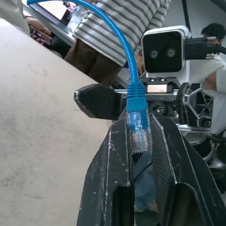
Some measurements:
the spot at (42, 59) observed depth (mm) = 558
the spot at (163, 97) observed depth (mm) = 166
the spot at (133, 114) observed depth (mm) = 99
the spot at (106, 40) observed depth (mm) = 1089
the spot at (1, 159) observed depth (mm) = 225
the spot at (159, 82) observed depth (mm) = 179
